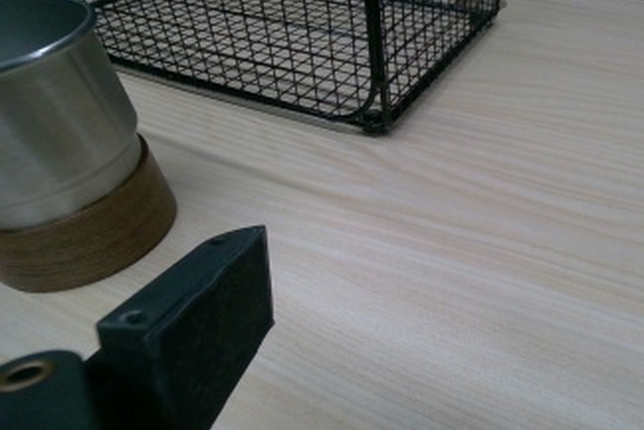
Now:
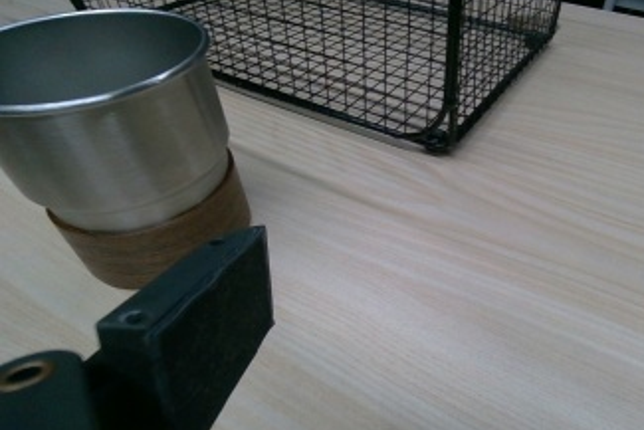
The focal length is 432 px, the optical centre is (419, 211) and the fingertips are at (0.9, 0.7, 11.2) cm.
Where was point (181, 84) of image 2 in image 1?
[63, 61]
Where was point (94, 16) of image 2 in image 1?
out of view
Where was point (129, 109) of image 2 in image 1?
[4, 90]
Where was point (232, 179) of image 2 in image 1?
[147, 168]
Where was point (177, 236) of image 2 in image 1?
[84, 232]
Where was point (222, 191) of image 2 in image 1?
[134, 181]
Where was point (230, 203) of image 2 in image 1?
[146, 194]
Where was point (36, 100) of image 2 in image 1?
out of view
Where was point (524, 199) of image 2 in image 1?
[462, 173]
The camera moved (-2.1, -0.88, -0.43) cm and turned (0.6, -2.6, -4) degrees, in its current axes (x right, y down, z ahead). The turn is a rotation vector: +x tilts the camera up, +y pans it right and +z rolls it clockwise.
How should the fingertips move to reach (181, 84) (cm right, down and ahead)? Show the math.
Same point in image 1: (63, 61)
Lens distortion: small
With the camera's turn undone = (63, 61) rotated by (-0.6, 2.6, 4) degrees = (107, 48)
Disparity in x = 107 − 181 = -74 px
Pixels from centre = 107 − 419 = -312 px
Depth = (focal length × move right − pixels from centre × move ahead) ÷ disparity = (432 × (-2.1) − (-312) × (-0.43)) ÷ (-74) = (-907.2 − 134.16) ÷ (-74) = -1041.36 ÷ (-74) = 14.1 cm
Right of the camera = (x − centre x) × depth ÷ focal length = (181 − 419) × 14.1 ÷ 432 = -7.8 cm
Down from the camera = (y − centre y) × depth ÷ focal length = (84 − 211) × 14.1 ÷ 432 = -4.1 cm
From the fingertips = (right, down, depth) − fingertips = (-7.8, -4.1, 14.1) − (0.9, 0.7, 11.2) = (-8.7, -4.8, 2.9) cm
If I closed now, would that point be between the fingertips? no
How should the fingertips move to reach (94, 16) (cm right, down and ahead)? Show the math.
Same point in image 1: out of view, so can't triangulate
Depth ≈ 16.8 cm
Right of the camera ≈ -12.8 cm
Down from the camera ≈ -7.7 cm
From the fingertips = (right, down, depth) − fingertips = (-12.8, -7.7, 16.8) − (0.9, 0.7, 11.2) = (-13.7, -8.4, 5.6) cm
If I closed now, would that point be between the fingertips? no
